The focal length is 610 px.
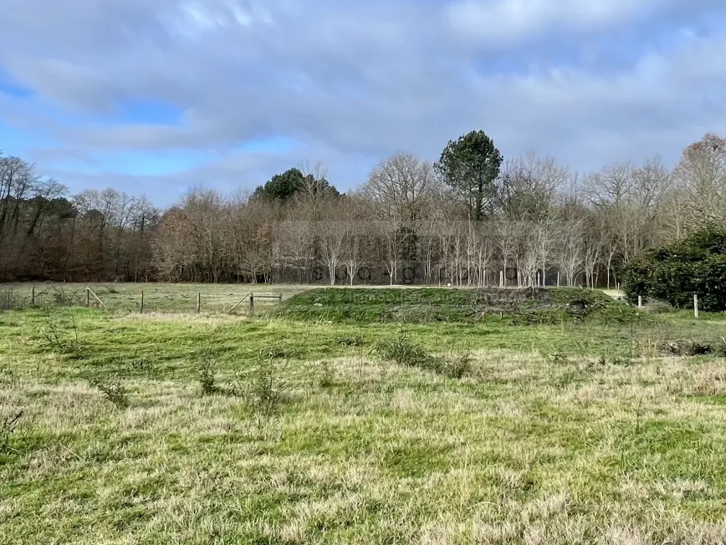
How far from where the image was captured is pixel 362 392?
905 cm

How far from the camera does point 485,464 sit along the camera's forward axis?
18.5ft

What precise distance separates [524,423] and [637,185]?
115 ft

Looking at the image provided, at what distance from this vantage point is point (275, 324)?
19845 millimetres

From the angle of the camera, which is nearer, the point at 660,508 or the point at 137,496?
the point at 660,508

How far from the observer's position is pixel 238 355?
13019 millimetres

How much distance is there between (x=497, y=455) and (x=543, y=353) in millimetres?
7161

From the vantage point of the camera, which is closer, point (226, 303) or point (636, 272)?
point (636, 272)

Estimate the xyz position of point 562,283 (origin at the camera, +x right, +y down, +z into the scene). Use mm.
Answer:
(12455, 728, 36262)

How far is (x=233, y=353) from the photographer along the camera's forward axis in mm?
13393

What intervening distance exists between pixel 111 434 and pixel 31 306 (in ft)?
72.8

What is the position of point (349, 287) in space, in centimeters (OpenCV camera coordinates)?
(-41, 86, 3340)

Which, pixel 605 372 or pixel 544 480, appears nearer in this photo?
pixel 544 480

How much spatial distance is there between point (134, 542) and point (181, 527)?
0.33m

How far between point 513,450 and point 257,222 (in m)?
42.1

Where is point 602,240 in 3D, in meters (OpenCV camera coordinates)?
(15.43, -1.99, 37.28)

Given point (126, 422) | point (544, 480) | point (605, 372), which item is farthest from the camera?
point (605, 372)

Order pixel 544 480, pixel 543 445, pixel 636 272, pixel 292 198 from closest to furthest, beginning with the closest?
pixel 544 480 → pixel 543 445 → pixel 636 272 → pixel 292 198

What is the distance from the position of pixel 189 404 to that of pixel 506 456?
14.6 ft

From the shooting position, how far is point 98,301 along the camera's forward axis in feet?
93.5

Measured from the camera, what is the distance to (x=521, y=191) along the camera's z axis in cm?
4118

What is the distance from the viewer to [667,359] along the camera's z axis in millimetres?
11219

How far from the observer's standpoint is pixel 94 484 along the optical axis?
18.1 ft
